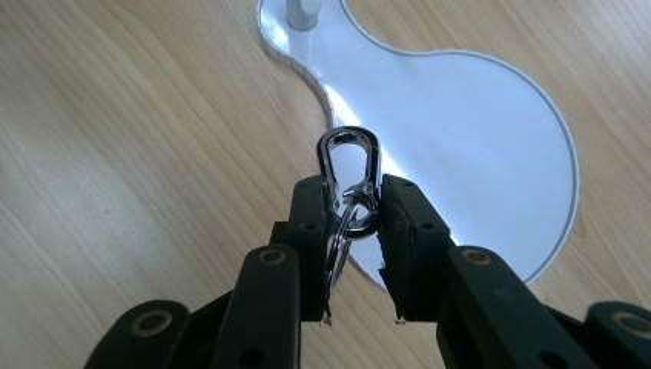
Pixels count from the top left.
Prompt: I'd like the distance from the camera to the spot at pixel (x=469, y=97). I need it in centimetres. Round it.
Response: 22

Prompt: Under 10 cm from the camera, the silver carabiner clip seen at (x=349, y=176)? Write 1 for yes and 0 for no.
Response: 0

Prompt: Give the depth of the spot at pixel (x=406, y=16) relative to the camera. I need it in centimetres. Round it.
Response: 23

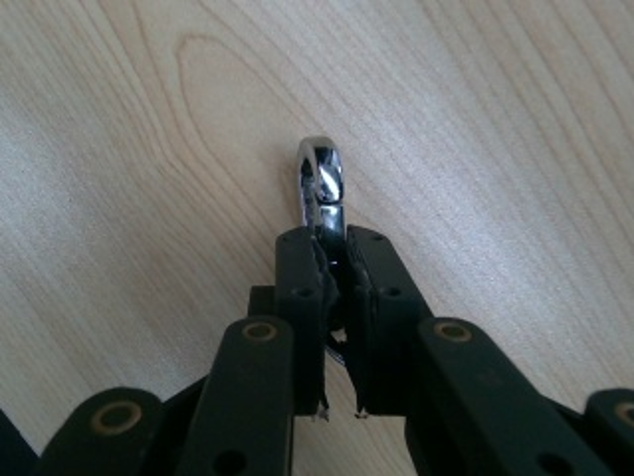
Prompt: I'd like the distance from the camera to the spot at pixel (x=403, y=455). I need it in centimetres. Round it.
Response: 13

Prompt: Under 9 cm from the camera, the spot at pixel (x=468, y=407)? Write 1 for yes and 0 for no.
Response: 1

Prompt: Give the depth of the spot at pixel (x=274, y=457) relative to the camera. I need it in centimetres. Round it.
Response: 5

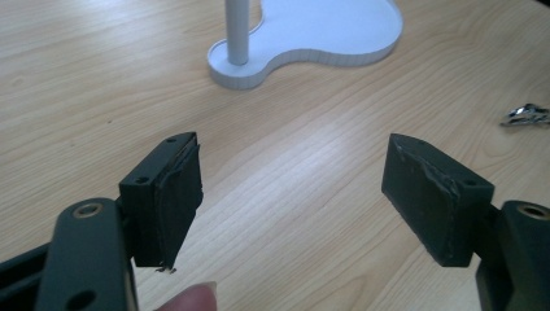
Prompt: I'd like the distance from the camera to the spot at pixel (x=302, y=166). I need it in centimetres. Round it.
Response: 23

Prompt: Under 50 cm from the camera, the spot at pixel (x=308, y=117)? Write 1 for yes and 0 for no.
Response: 1

Prompt: Give the depth of the spot at pixel (x=544, y=165) relative to the camera. I need it in centimetres. Round it.
Response: 26

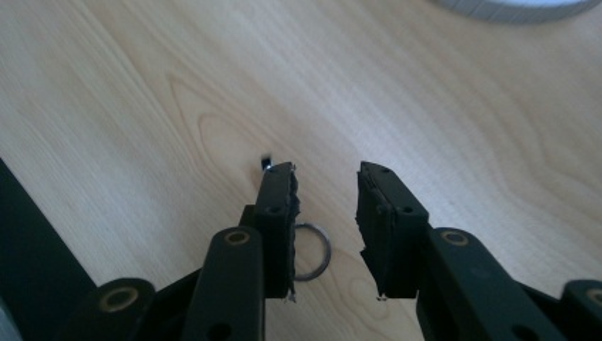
Prompt: I'd like the distance from the camera to the spot at pixel (x=97, y=252). I need it in centimetres. Round it.
Response: 16

Prompt: Under 10 cm from the camera, the spot at pixel (x=63, y=161)? Write 1 for yes and 0 for no.
Response: 0

Prompt: Give the depth of the spot at pixel (x=101, y=101) relative to the camera. I need it in centimetres. Round it.
Response: 17

